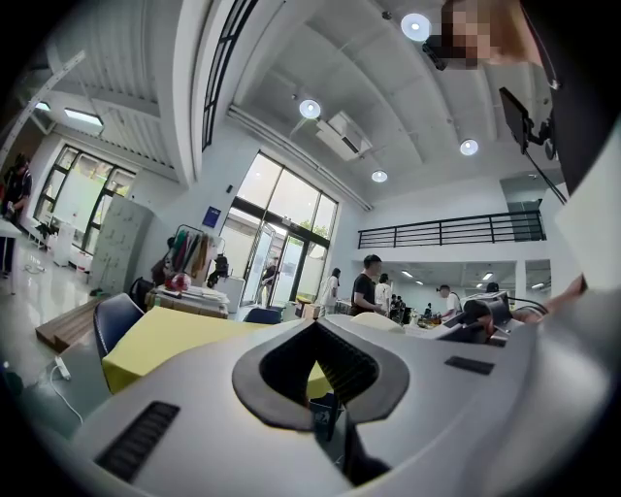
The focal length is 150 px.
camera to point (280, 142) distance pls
366.7 centimetres
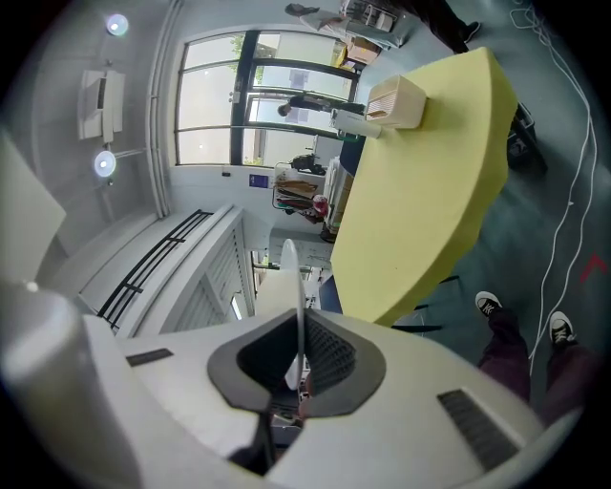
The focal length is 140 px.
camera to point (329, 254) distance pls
378.8 centimetres
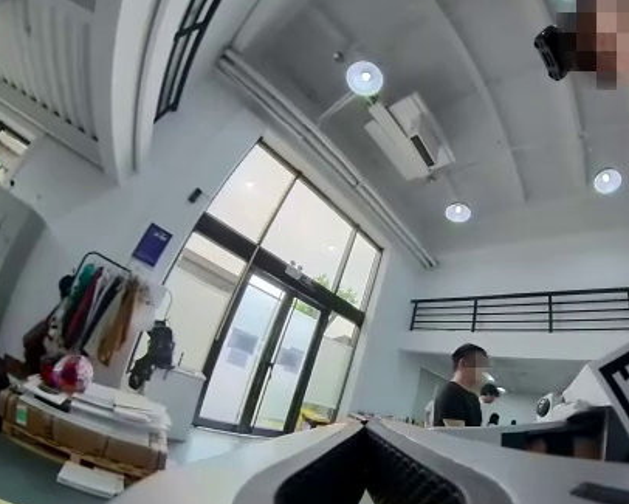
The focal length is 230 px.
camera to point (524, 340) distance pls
285.5 centimetres
